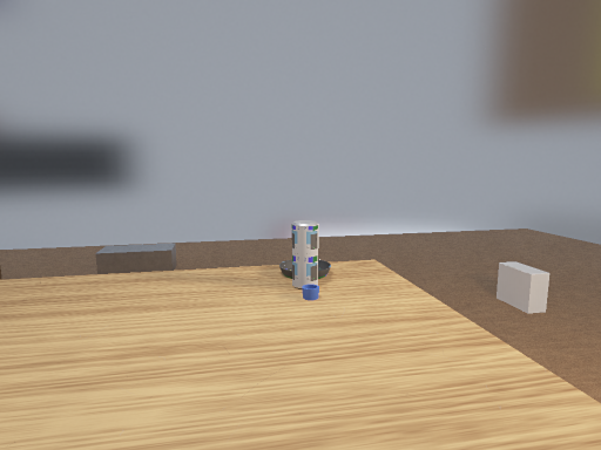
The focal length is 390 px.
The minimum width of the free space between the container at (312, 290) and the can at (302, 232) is 0.026 metres.
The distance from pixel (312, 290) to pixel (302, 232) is 0.114 metres.
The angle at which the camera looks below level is 9°.
